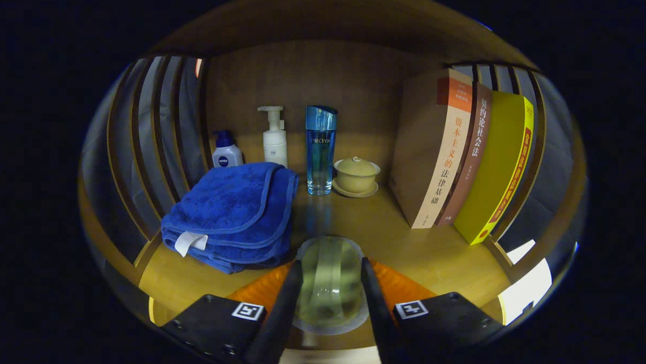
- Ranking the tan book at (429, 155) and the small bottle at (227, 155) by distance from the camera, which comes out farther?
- The small bottle.
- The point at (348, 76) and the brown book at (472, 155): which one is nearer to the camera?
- The brown book at (472, 155).
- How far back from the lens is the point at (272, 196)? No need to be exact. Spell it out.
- Two hundred thirteen millimetres.
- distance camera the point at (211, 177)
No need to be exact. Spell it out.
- Two hundred forty-nine millimetres.
